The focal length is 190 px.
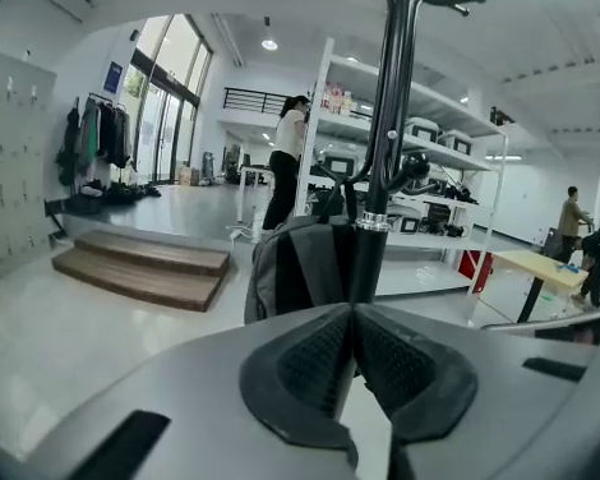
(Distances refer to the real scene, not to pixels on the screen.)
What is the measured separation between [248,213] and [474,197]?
3187 mm

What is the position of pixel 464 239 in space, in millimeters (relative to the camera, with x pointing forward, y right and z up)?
(1653, 1790, -49)

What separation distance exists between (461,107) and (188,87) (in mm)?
6650

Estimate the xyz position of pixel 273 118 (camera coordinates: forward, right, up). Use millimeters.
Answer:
(6334, -1137, 4399)

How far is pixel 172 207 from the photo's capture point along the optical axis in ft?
9.469

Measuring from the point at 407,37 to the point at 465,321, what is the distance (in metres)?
1.983

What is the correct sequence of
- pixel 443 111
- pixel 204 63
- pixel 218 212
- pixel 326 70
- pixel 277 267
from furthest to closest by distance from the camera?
pixel 204 63 → pixel 218 212 → pixel 443 111 → pixel 326 70 → pixel 277 267

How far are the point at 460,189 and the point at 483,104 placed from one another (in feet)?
4.315

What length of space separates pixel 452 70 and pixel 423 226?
6.438ft

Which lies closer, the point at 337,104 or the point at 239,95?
the point at 337,104

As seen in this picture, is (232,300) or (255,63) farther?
(255,63)

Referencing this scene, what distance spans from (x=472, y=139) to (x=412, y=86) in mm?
1381

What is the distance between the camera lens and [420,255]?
7.104 ft

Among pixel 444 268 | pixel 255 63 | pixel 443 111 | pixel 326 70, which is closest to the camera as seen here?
pixel 326 70

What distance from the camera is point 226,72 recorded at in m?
5.484

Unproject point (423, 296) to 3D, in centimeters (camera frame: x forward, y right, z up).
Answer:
(165.5, 119.1, -61.1)

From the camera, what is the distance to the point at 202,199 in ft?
12.094

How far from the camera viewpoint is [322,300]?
1.013ft

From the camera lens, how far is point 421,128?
1.202m

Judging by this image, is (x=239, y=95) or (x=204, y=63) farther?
(x=239, y=95)

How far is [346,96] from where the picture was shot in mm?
1037

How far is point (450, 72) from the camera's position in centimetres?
128.1

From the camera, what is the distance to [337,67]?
3.271ft
